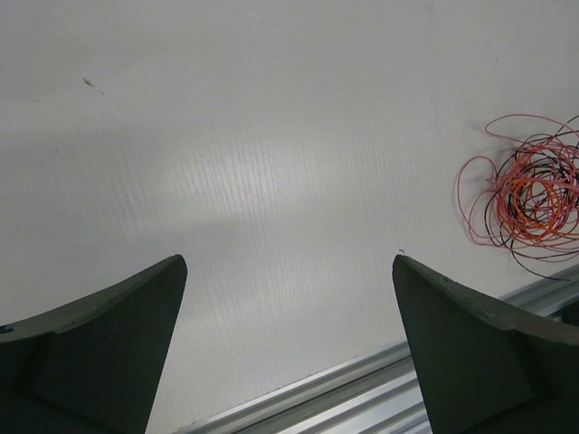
Input: How much is the distance from point [327, 164] to point [122, 410], in millimeters?
Output: 249
Input: How much is the distance from point [225, 142] to point [178, 95], in millimeters?
Output: 48
Input: How much is the distance from point [300, 46] to point [445, 27], in millimeters?
Output: 158
